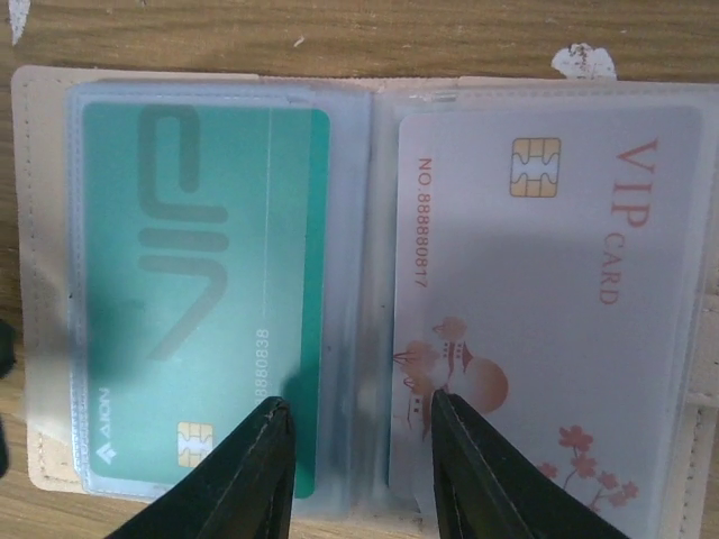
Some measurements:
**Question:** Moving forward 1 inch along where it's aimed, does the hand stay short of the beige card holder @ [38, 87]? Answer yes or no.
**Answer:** yes

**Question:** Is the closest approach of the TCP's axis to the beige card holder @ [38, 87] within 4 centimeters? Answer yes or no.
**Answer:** no

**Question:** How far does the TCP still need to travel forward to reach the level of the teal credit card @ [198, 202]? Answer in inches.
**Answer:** roughly 0.8 inches

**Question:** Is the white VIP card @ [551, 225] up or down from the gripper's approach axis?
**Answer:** up

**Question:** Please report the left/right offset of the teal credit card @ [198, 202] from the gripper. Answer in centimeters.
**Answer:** left: 3.5 centimeters

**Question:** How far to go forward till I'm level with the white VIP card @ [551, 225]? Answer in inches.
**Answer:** roughly 0.4 inches

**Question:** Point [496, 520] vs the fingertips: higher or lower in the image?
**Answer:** lower

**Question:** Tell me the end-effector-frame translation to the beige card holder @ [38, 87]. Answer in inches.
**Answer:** left: 3.2 inches, up: 2.6 inches, forward: 1.8 inches

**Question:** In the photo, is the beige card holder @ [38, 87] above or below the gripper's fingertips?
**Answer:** above

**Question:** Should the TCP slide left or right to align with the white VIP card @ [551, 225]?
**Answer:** right

